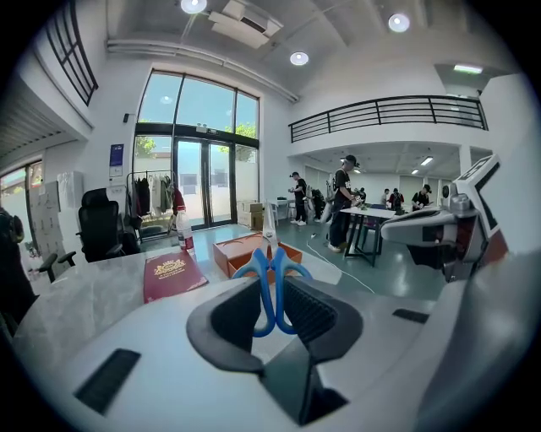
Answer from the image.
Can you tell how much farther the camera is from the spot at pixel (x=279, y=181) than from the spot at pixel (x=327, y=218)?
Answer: 234 cm
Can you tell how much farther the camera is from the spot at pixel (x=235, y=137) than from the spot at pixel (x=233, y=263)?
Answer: 301 cm
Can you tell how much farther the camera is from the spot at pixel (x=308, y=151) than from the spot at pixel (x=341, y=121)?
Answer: 95 cm
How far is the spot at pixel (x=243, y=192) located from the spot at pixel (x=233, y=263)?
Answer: 375 cm
